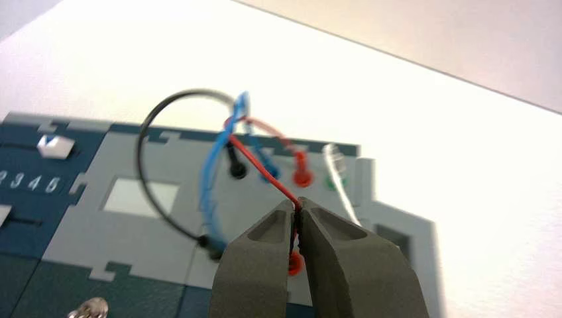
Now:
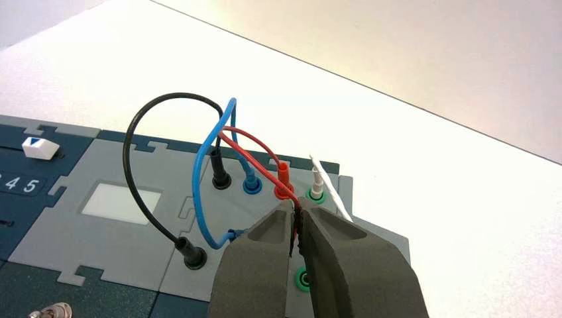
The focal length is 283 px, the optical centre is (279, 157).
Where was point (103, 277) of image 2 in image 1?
[131, 273]
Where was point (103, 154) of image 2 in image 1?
[118, 148]
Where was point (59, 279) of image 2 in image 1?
[91, 276]
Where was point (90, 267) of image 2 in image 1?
[119, 262]
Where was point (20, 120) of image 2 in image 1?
[32, 117]
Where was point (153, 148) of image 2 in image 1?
[166, 139]
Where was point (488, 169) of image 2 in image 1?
[517, 137]
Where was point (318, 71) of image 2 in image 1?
[330, 39]
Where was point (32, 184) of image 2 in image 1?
[53, 183]
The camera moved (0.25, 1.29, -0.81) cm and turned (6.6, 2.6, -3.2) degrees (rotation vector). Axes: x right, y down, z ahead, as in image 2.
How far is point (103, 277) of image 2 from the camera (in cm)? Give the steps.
In image 1: (131, 273)
Lens distortion: small
Corrected for the turn = (131, 273) rotated by (-6.6, -2.6, 3.2) degrees = (97, 307)
Shift in y = 307 - 277 = 30 px
Pixels from centre = 307 - 157 = 150 px
Depth = (focal length · move down - pixels from centre · move ahead) / shift = (283 · 1.29 - 150 · (-0.81)) / 30 = (365.07 - (-121.5)) / 30 = 486.57 / 30 = 16.2 cm
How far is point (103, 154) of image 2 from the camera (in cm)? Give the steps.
In image 1: (118, 148)
Lens distortion: small
Corrected for the turn = (118, 148) rotated by (-6.6, -2.6, 3.2) degrees = (100, 171)
Shift in y = 171 - 154 = 17 px
Pixels from centre = 171 - 157 = 14 px
Depth = (focal length · move down - pixels from centre · move ahead) / shift = (283 · 1.29 - 14 · (-0.81)) / 17 = (365.07 - (-11.34)) / 17 = 376.41 / 17 = 22.1 cm
